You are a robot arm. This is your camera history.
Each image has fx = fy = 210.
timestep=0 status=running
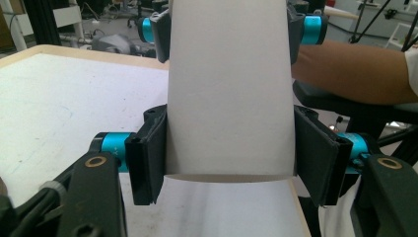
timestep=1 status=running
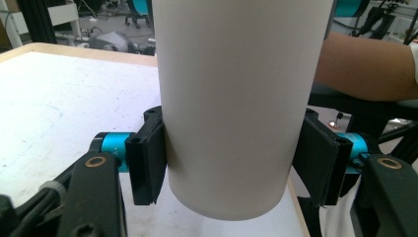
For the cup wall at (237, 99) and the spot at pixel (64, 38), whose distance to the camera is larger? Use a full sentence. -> Of the cup wall at (237, 99) and the spot at pixel (64, 38), the more distant from the viewpoint is the spot at pixel (64, 38).
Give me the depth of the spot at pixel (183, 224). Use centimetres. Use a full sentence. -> The spot at pixel (183, 224) is at a depth of 19.3 cm.
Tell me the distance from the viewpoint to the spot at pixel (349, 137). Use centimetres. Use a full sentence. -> From the viewpoint of this photo, the spot at pixel (349, 137) is 8.1 cm away.
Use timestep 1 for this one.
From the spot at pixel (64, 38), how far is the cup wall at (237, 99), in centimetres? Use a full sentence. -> The distance separating the spot at pixel (64, 38) and the cup wall at (237, 99) is roughly 273.1 cm.
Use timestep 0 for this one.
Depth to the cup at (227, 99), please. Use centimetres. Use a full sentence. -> Relative to the camera, the cup at (227, 99) sits at a depth of 8.6 cm.
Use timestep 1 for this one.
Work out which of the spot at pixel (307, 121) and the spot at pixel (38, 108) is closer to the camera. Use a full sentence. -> Of the spot at pixel (307, 121) and the spot at pixel (38, 108), the lower depth value goes to the spot at pixel (307, 121).
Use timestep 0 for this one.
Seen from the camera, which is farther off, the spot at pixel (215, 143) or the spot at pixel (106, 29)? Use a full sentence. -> Of the spot at pixel (215, 143) and the spot at pixel (106, 29), the one farther from the camera is the spot at pixel (106, 29).
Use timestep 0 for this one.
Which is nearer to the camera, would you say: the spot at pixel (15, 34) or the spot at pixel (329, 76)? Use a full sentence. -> Looking at the spot at pixel (15, 34) and the spot at pixel (329, 76), the camera sits closer to the spot at pixel (329, 76).
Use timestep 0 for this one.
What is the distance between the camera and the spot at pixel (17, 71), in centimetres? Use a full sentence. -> Relative to the camera, the spot at pixel (17, 71) sits at a depth of 39.9 cm.
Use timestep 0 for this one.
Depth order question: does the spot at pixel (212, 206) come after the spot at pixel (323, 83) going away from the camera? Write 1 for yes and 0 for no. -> 0
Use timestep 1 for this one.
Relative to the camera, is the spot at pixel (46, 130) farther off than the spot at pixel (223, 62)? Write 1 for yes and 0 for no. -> 1
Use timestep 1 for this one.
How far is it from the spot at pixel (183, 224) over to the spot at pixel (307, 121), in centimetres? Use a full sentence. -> The straight-line distance between the spot at pixel (183, 224) and the spot at pixel (307, 121) is 15.5 cm.
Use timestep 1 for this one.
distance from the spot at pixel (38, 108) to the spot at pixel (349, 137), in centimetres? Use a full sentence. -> The 3D distance between the spot at pixel (38, 108) and the spot at pixel (349, 137) comes to 37.7 cm.
